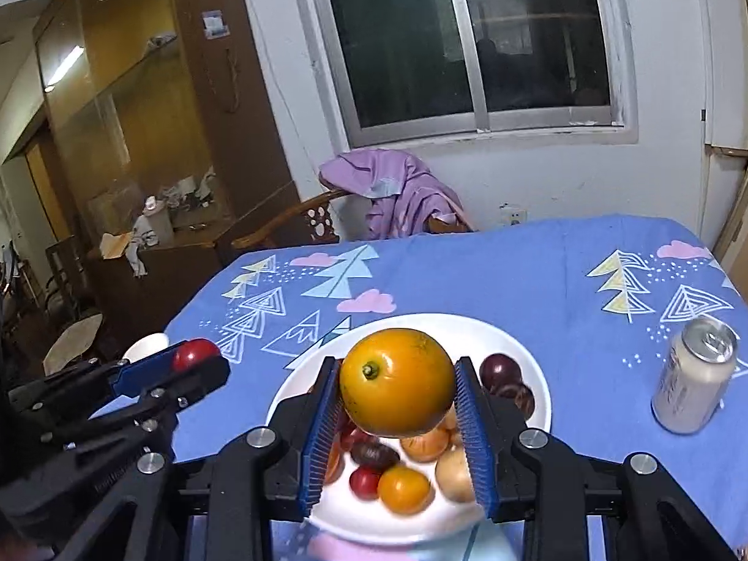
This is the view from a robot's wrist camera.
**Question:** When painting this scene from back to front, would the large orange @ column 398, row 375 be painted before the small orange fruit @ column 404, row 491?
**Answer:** no

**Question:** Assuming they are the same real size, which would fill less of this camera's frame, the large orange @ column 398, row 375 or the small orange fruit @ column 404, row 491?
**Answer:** the small orange fruit

